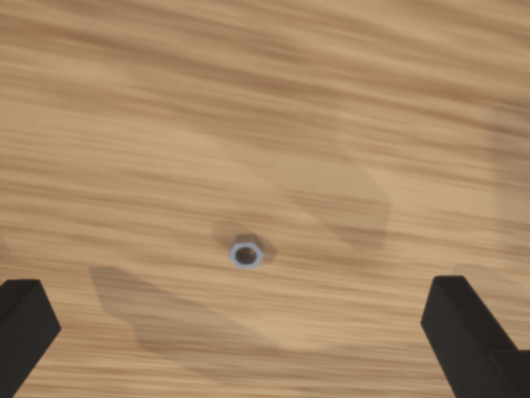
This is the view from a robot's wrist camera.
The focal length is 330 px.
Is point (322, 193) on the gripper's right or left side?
Right!
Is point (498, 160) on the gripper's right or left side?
Right!
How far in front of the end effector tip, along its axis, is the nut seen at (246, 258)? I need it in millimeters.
13 mm more.
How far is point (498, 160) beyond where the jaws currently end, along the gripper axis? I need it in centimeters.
I'd say 1.5 cm.
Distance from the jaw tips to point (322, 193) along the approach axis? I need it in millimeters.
Looks like 15 mm.
